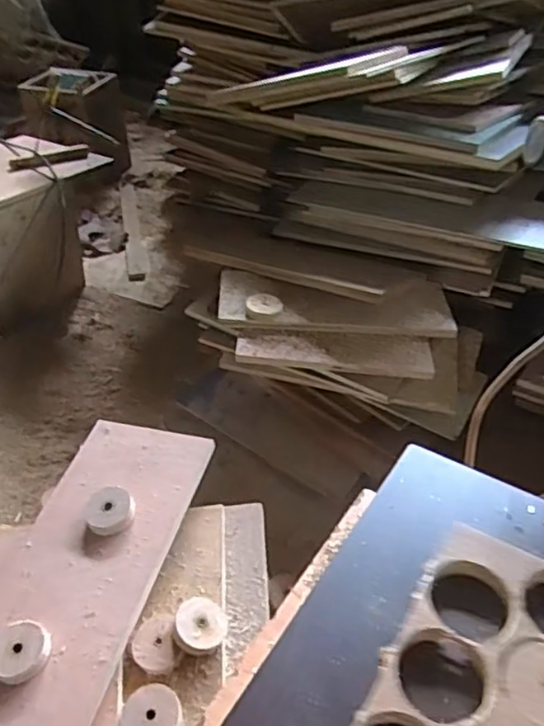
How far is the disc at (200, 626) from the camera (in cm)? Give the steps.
Edge pixels: (200, 596), (200, 656)
True size ≈ 6.9 cm
Size in the image = 656 - 596 = 60 px
Focal length ≈ 630 px
Distance from the camera = focal length · true size / size in the image = 630 · 6.9 / 60 = 72.5 cm
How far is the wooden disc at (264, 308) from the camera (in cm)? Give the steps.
Edge pixels: (245, 306), (283, 306)
True size ≈ 6.7 cm
Size in the image = 283 - 245 = 38 px
Distance from the camera = focal length · true size / size in the image = 630 · 6.7 / 38 = 111.1 cm
